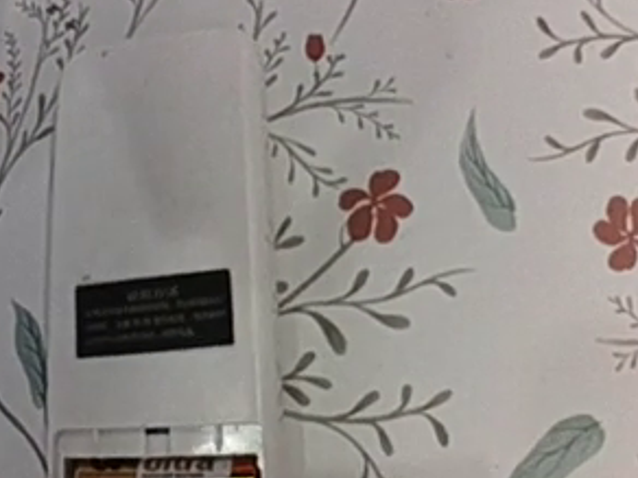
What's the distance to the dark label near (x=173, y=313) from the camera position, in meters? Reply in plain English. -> The dark label near (x=173, y=313) sits 0.163m from the camera.
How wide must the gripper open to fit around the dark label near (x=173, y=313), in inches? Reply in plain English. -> The span of the dark label near (x=173, y=313) from edge to edge is 0.7in.
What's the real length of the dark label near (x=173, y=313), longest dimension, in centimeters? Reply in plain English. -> At its longest, the dark label near (x=173, y=313) measures roughly 3.6cm.
